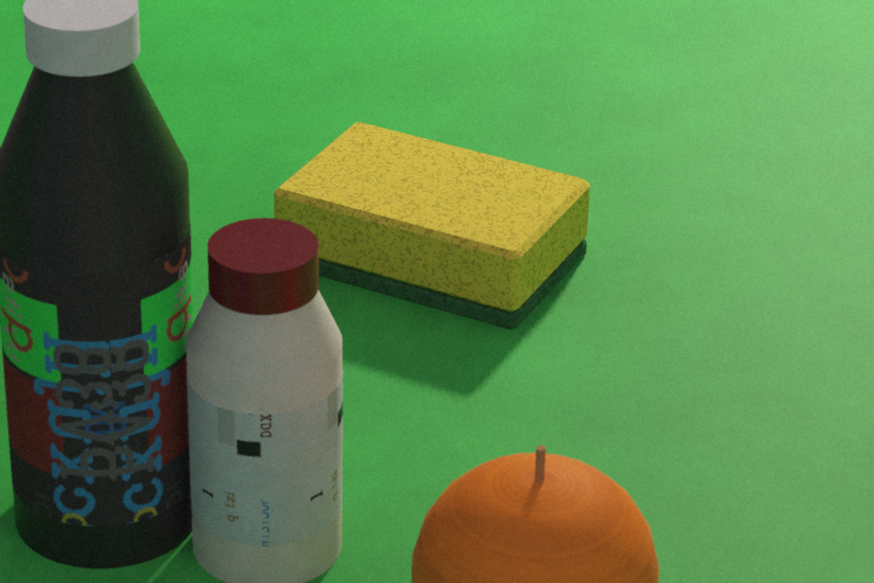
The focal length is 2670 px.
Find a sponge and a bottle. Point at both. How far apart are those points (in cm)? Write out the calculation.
Sponge: pixel (439, 222), depth ≈ 87.6 cm
Bottle: pixel (95, 296), depth ≈ 71.4 cm
Difference in the image plane ≈ 9.5 cm
Depth difference = 87.6 − 71.4 = 16.2 cm
Straight-line distance = √(difference in the image plane² + depth difference²) = √(9.5² + 16.2²) = 18.8 cm
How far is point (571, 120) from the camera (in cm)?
100.5
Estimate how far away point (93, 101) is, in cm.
69.8
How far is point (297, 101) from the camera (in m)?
1.01
